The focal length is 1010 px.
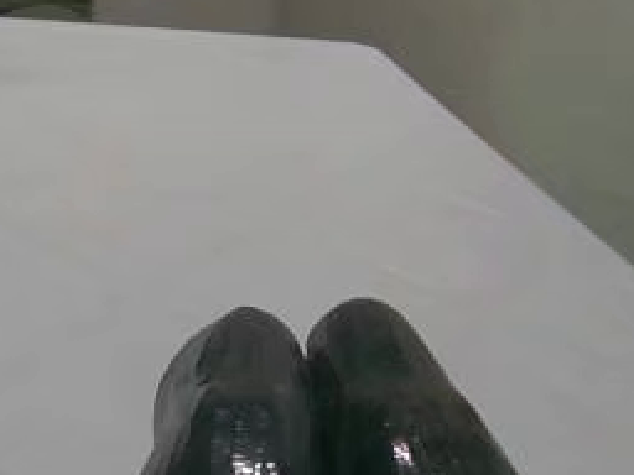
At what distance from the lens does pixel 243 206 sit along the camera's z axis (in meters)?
0.490

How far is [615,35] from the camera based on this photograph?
0.896 metres

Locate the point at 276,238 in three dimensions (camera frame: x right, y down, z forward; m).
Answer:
(-0.020, 0.001, 0.461)

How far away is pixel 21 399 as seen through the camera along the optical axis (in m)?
0.306

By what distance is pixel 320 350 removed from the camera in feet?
0.307

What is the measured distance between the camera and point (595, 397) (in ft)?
1.219

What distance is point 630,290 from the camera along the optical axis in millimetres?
467

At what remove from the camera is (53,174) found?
48.8 cm

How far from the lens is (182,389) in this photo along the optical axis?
0.083 m

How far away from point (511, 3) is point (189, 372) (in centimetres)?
100.3

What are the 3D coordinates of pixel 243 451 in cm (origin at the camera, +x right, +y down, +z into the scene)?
(-0.5, 1.5, 7.0)

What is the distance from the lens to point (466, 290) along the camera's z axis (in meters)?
0.439

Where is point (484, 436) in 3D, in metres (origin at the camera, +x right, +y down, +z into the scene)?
(0.012, 0.015, 0.076)

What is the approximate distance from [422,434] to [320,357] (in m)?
0.021
